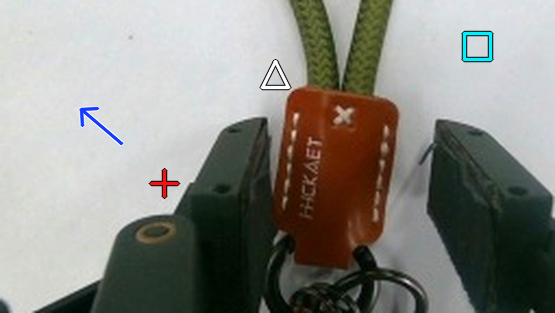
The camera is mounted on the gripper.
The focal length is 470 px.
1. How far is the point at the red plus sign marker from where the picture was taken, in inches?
4.6 inches
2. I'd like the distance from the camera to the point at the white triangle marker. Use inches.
4.4 inches
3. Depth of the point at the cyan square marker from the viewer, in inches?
4.3 inches
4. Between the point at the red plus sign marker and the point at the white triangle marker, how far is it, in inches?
1.5 inches
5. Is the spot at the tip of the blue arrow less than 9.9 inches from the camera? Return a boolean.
true
